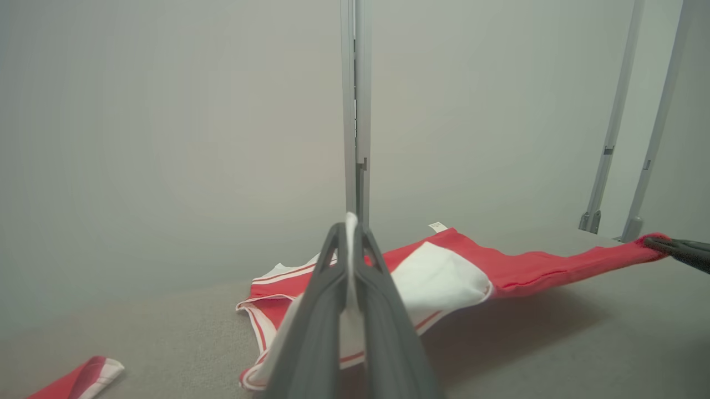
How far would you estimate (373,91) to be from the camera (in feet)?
2.195

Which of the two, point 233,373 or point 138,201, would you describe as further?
point 138,201

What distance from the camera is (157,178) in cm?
56.4

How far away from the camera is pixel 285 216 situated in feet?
2.231

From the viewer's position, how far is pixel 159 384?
0.239 m

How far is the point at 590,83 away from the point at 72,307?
158.6cm

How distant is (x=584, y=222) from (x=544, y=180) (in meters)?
0.341

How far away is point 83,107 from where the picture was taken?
49.0 centimetres

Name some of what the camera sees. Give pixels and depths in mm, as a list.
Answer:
- metal post [355,111]: 673 mm

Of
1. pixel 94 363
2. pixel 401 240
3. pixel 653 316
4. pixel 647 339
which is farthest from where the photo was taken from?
pixel 401 240

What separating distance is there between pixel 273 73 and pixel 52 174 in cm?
47.8

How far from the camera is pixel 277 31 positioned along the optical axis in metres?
0.562

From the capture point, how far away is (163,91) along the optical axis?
1.728ft

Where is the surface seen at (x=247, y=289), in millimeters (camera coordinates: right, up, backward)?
(-158, -116, -397)

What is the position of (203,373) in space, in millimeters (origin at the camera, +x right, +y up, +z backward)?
(-142, -154, -251)

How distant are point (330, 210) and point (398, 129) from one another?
27.7cm

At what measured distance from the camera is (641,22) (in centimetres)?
82.7

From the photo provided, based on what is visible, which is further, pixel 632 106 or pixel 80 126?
pixel 632 106
